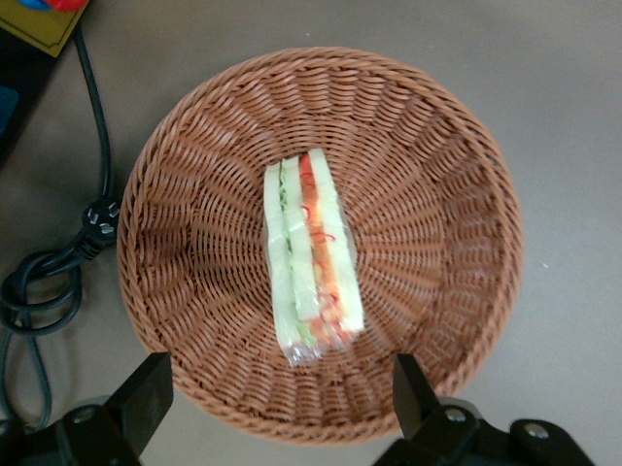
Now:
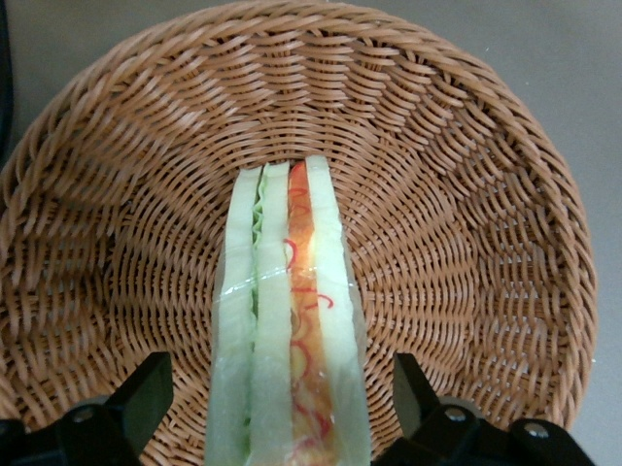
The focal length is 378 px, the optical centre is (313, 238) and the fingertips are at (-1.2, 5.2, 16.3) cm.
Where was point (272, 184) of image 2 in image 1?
[289, 173]
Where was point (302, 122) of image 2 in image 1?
[303, 126]
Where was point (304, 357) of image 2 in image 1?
[321, 268]
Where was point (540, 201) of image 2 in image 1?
[472, 155]
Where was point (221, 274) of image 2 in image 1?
[265, 233]
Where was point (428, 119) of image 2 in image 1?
[389, 110]
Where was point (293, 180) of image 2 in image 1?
[302, 167]
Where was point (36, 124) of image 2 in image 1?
[140, 159]
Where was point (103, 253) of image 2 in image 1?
[185, 236]
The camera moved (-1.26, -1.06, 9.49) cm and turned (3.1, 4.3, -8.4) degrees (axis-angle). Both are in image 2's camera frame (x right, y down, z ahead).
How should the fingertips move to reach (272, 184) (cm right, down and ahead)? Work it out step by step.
Same point in image 1: (289, 173)
Lens distortion: small
With the camera's turn undone = (289, 173) rotated by (-3.1, -4.3, 8.4) degrees = (269, 189)
Shift in y = 189 - 184 = 5 px, too small to triangulate
Depth by eye ≈ 18.2 cm
Right of the camera = (x - centre x) × depth / focal length = (272 - 313) × 18.2 / 378 = -2.0 cm
Down from the camera = (y - centre y) × depth / focal length = (184 - 238) × 18.2 / 378 = -2.6 cm
From the fingertips = (right, down, depth) - fingertips = (-2.0, -2.6, 18.2) - (-1.2, 5.2, 16.3) = (-0.8, -7.8, 1.9) cm
Is that point where the fingertips would close? no
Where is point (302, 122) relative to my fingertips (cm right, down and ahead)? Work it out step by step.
Same point in image 1: (303, 126)
Lens distortion: small
With the camera's turn undone = (303, 126) rotated by (-3.1, -4.3, 8.4) degrees = (290, 145)
Shift in y = 145 - 122 = 23 px
Pixels from centre = 145 - 238 = -93 px
Depth = (focal length × move down - pixels from centre × move ahead) / shift = (378 × (-1.06) - (-93) × 9.49) / 23 = (-400.68 - (-882.57)) / 23 = 481.89 / 23 = 21.0 cm
Right of the camera = (x - centre x) × depth / focal length = (302 - 313) × 21.0 / 378 = -0.6 cm
Down from the camera = (y - centre y) × depth / focal length = (122 - 238) × 21.0 / 378 = -6.4 cm
From the fingertips = (right, down, depth) - fingertips = (-0.6, -6.4, 21.0) - (-1.2, 5.2, 16.3) = (0.6, -11.6, 4.7) cm
Is that point where the fingertips would close? no
